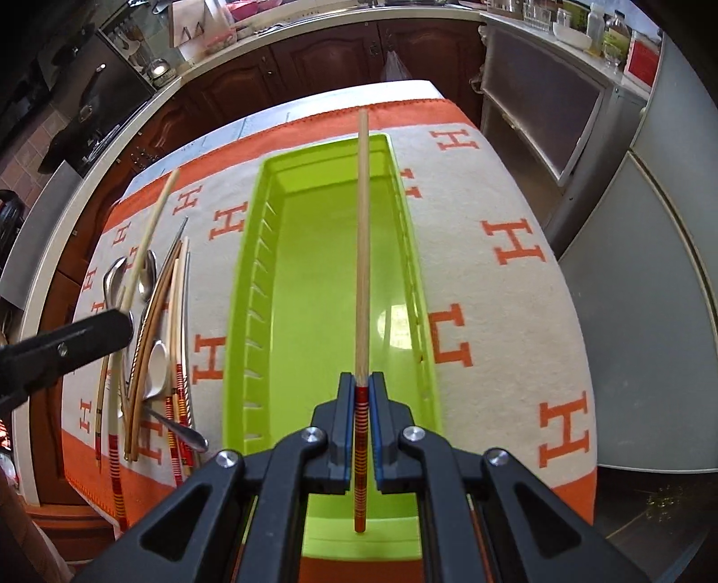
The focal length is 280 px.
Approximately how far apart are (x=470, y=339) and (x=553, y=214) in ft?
2.108

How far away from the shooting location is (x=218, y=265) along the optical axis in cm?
24.2

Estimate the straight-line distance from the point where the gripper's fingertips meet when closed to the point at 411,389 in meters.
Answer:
0.051

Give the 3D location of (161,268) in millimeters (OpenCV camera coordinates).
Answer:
(-223, -46, 248)

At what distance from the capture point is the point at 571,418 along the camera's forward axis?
0.138m

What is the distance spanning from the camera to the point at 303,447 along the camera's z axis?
0.072 m

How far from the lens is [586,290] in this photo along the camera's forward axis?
49.1 centimetres

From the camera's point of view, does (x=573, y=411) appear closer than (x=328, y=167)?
Yes

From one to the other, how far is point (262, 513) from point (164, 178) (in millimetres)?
529

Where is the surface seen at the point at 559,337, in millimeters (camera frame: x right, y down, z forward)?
(146, 21, 162)

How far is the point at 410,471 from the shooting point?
6.7cm

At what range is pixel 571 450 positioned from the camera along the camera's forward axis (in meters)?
0.129

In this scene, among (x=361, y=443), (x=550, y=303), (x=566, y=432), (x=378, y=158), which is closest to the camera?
(x=361, y=443)

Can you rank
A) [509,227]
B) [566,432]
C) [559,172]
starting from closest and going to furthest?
[566,432], [509,227], [559,172]

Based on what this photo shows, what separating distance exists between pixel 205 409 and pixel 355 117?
37.7cm

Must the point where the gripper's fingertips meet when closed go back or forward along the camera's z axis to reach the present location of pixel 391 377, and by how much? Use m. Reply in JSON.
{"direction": "forward", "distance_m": 0.043}

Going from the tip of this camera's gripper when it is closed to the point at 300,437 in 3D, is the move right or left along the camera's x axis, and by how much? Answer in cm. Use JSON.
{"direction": "left", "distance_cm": 1.9}

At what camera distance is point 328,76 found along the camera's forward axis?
708 mm

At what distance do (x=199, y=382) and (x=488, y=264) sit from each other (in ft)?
0.832

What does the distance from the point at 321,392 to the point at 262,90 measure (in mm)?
1069

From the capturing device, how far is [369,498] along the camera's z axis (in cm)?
14.4

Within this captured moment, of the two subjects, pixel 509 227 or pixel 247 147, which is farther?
pixel 247 147

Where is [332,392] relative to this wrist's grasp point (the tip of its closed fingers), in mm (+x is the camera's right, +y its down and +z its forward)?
(-19, 19, 47)

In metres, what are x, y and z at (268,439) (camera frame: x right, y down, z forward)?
(-0.063, 0.090, 0.167)

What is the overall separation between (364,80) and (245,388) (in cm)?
104.7

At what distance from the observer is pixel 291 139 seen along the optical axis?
1.007 ft

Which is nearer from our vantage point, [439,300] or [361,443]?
[361,443]
